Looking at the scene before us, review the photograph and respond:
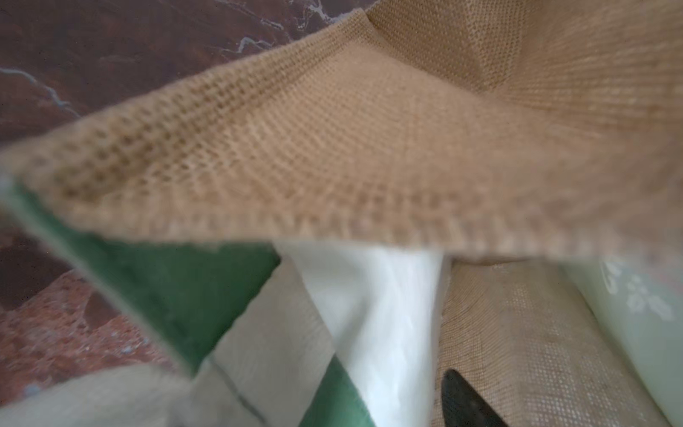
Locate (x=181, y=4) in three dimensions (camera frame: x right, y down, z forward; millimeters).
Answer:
(-96, -117, 174)

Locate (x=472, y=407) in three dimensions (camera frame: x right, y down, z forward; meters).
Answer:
(0.034, 0.048, 0.074)

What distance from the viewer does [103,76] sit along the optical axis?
14.6cm

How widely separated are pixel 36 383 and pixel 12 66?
0.129 metres

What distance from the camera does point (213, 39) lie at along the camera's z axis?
18.5cm

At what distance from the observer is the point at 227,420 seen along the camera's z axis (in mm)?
62

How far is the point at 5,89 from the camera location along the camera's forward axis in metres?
0.123

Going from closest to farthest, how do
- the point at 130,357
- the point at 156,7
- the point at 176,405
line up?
the point at 176,405 → the point at 130,357 → the point at 156,7

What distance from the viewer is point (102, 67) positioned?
146 millimetres

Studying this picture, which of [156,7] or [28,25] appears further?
[156,7]

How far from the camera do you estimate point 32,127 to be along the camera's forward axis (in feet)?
0.417

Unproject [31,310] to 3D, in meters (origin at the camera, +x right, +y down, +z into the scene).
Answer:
(-0.133, 0.039, 0.120)

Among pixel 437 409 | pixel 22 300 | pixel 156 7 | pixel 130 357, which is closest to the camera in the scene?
pixel 22 300

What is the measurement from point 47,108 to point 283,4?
0.545 ft

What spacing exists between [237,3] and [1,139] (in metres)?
0.149

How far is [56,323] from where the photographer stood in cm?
12.4

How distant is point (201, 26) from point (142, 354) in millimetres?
181

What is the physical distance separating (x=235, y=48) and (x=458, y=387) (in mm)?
215

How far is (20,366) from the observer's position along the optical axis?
0.379 feet

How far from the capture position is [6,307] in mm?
115

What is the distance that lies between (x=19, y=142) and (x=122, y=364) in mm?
104

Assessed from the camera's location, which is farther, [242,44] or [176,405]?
[242,44]

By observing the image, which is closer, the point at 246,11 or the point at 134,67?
the point at 134,67
